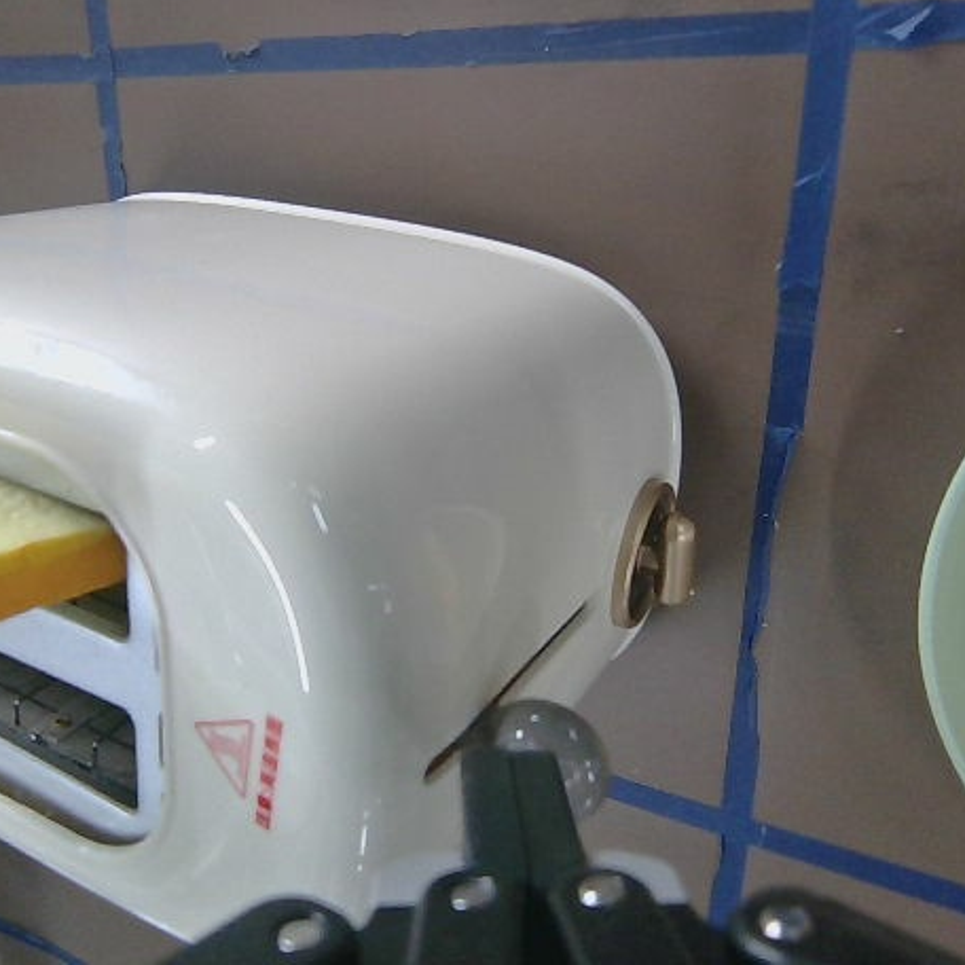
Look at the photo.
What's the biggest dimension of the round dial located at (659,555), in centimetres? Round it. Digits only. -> 4
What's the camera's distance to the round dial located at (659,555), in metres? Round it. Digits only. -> 0.25
